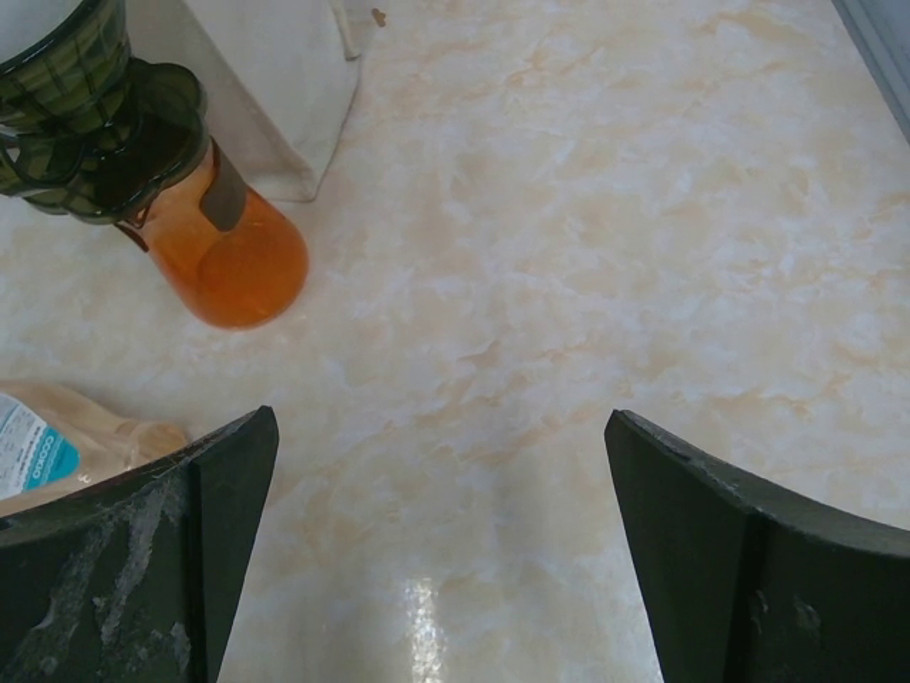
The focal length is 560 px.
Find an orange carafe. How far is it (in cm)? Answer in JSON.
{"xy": [238, 273], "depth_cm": 33.0}
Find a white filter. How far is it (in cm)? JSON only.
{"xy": [23, 34], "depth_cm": 17.9}
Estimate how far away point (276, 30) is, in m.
0.344
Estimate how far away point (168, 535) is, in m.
0.092
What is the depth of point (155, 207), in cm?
26.2
